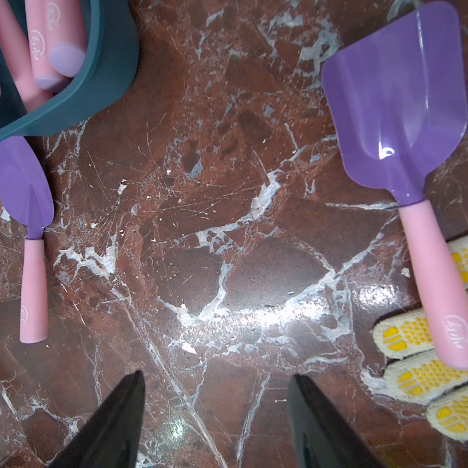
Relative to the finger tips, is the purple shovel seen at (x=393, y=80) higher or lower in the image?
higher
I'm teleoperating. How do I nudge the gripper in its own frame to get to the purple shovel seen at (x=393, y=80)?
right 0.107 m, up 0.095 m and forward 0.120 m
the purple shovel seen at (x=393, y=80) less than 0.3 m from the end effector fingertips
yep
